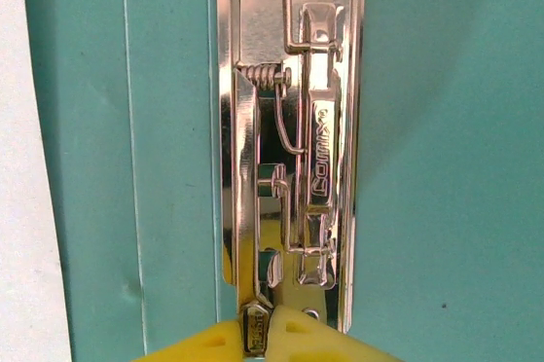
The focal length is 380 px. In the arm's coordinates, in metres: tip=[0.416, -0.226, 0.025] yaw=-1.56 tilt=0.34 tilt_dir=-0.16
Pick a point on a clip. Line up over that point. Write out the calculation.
Clip: at (288, 40)
Spot straight below the gripper: (253, 315)
Gap right in the picture ≈ 0.008 m
Gap up in the picture ≈ 0.067 m
Picture right, in the arm's axes = (cos(yaw), sin(yaw)) = (cos(-1.56), sin(-1.56)) = (0.011, -1.000)
Picture up, in the arm's axes = (-sin(yaw), cos(yaw)) = (1.000, 0.011)
Move = gap right × picture right + gap up × picture up = 0.008 × (0.011, -1.000) + 0.067 × (1.000, 0.011) = (0.067, -0.007) m
Goal = tip + move = (0.416, -0.226) + (0.067, -0.007) = (0.483, -0.233) m
Length of the move = √(0.067² + (-0.007)²) = 0.067 m
Lined up to begin with (within 0.02 m)? 0.067 ≥ 0.02, so no
